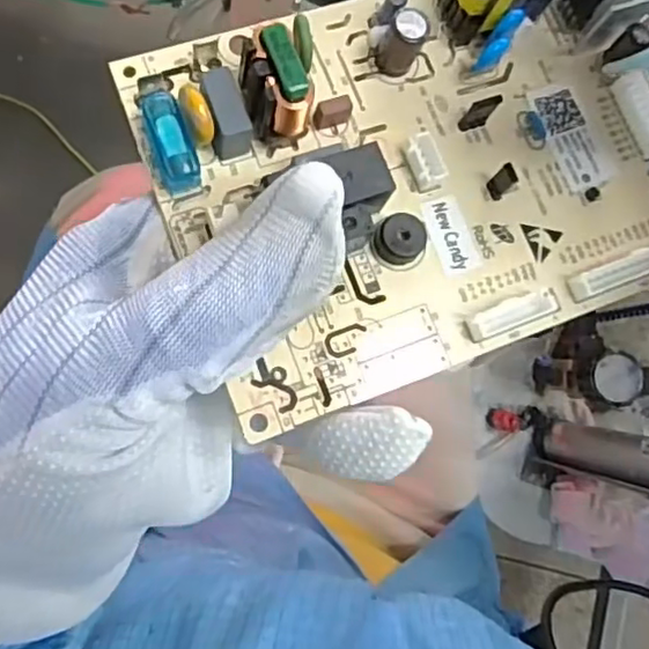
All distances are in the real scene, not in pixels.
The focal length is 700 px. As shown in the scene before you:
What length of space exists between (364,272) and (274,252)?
0.137ft

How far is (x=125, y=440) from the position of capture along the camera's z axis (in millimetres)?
148

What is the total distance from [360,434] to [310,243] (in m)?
0.049

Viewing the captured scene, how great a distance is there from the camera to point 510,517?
0.632 m

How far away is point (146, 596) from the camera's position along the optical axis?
241 mm

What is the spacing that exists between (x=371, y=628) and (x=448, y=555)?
21.2 cm

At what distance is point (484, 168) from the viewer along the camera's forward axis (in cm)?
18.3

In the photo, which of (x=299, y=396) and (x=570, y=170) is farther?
(x=570, y=170)

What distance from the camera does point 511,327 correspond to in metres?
0.176

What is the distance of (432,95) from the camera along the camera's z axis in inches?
7.28

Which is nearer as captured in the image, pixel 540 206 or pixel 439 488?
pixel 540 206

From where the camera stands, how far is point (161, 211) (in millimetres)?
167

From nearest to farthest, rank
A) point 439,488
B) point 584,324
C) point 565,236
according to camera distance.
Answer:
point 565,236
point 439,488
point 584,324

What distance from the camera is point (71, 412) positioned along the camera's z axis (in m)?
0.140

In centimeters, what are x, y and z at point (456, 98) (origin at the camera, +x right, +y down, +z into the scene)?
(3.5, -6.0, 18.6)

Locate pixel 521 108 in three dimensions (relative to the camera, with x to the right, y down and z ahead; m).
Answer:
(0.053, -0.058, 0.189)

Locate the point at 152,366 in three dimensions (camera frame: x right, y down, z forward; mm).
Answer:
(-34, 8, 138)

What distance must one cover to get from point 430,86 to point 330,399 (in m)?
0.088

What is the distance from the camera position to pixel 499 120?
18.7 centimetres

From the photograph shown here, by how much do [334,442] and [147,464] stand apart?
0.141 feet

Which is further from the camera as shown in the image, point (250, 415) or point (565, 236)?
point (565, 236)

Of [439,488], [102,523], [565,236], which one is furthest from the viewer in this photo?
[439,488]

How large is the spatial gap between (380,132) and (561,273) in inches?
2.31
